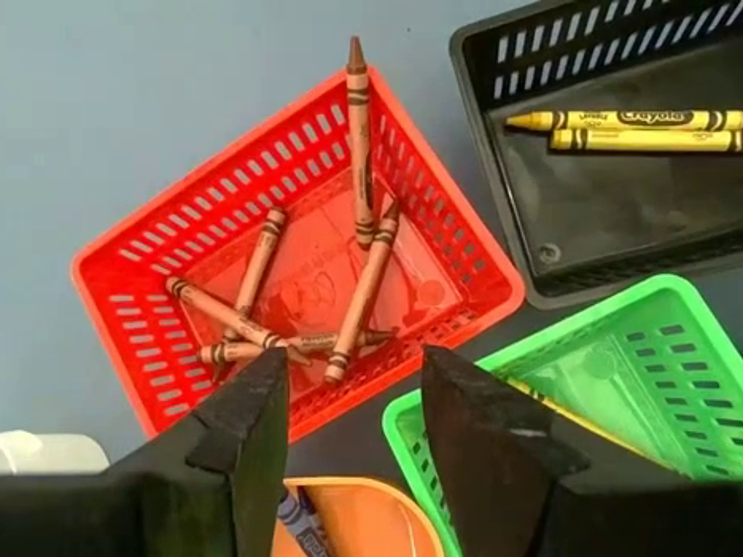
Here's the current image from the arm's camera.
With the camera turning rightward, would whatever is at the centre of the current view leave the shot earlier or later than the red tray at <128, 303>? later
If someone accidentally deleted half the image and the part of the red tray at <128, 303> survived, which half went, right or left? right
